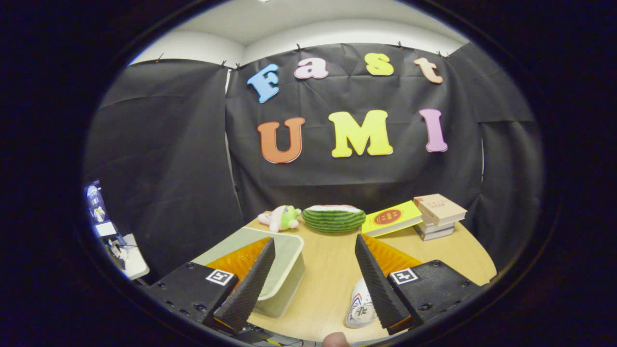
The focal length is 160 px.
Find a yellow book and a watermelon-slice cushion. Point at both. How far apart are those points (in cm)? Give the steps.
Yellow book: at (391, 218), depth ~ 59.0 cm
Watermelon-slice cushion: at (333, 218), depth ~ 62.3 cm
Difference in the image plane ~ 25.3 cm
Depth difference = 62.3 - 59.0 = 3.3 cm
Total distance = sqrt(difference in the image plane**2 + depth difference**2) = sqrt(25.3**2 + 3.3**2) = 25.5 cm
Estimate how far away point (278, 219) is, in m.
0.694
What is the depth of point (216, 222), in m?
0.858
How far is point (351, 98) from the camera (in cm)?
72.0
